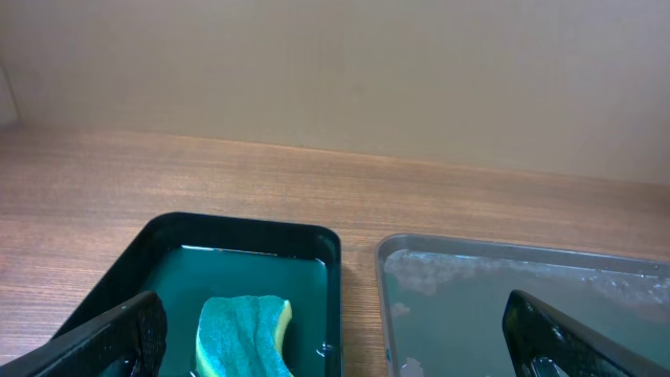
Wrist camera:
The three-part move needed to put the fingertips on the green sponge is 6.7 cm to the left, 12.6 cm down and 10.9 cm forward.
